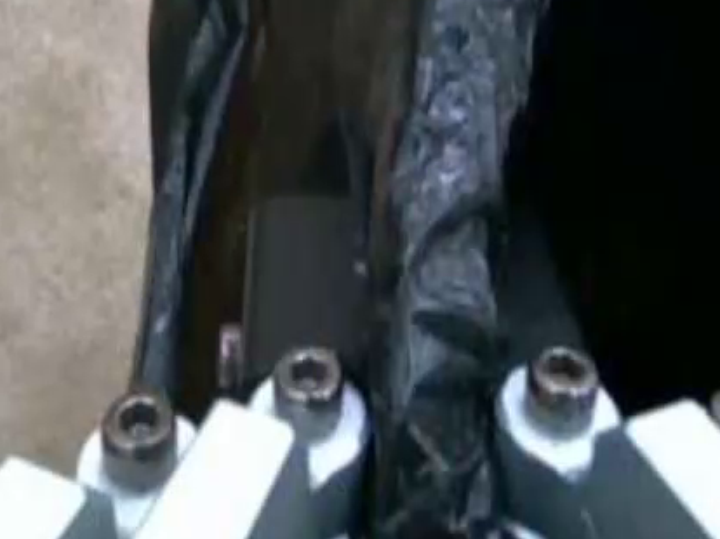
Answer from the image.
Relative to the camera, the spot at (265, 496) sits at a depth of 8.0 cm.
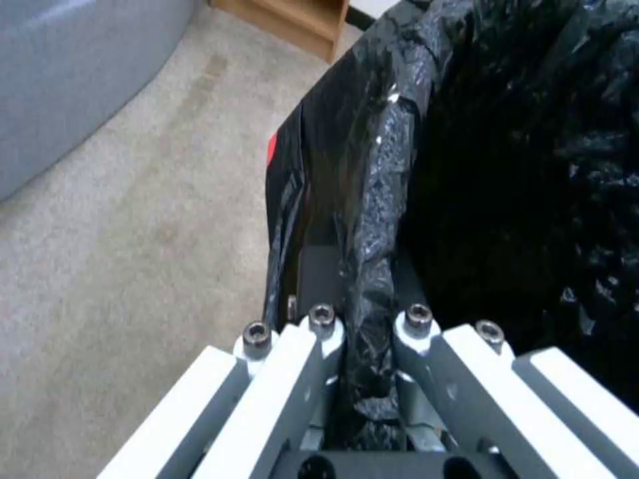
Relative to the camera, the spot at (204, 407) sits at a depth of 7.0 cm.
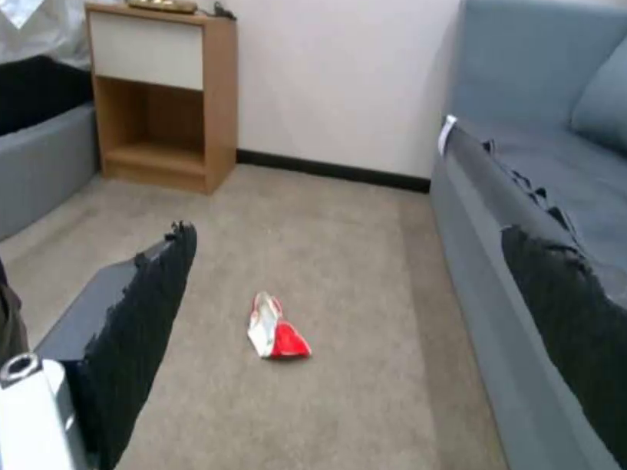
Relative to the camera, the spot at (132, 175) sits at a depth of 135.1 cm.
